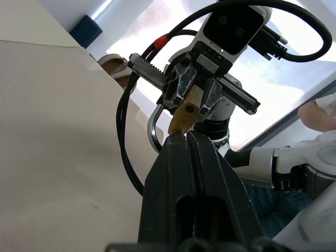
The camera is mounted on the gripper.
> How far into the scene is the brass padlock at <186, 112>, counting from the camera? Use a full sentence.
The photo places the brass padlock at <186, 112> at a depth of 12.2cm.
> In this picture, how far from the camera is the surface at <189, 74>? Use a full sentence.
The depth of the surface at <189, 74> is 14.7cm.
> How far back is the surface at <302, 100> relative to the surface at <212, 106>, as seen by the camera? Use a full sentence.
Relative to the surface at <212, 106>, the surface at <302, 100> is further back by 98.5cm.
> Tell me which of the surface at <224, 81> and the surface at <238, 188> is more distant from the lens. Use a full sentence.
When the surface at <224, 81> and the surface at <238, 188> are compared by camera distance, the farther is the surface at <224, 81>.
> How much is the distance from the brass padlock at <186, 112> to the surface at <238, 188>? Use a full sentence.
The straight-line distance between the brass padlock at <186, 112> and the surface at <238, 188> is 6.5cm.
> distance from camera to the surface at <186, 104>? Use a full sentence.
The camera depth at the surface at <186, 104> is 12.1cm.
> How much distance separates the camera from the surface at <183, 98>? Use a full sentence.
Measured from the camera, the surface at <183, 98> is 12.8cm away.
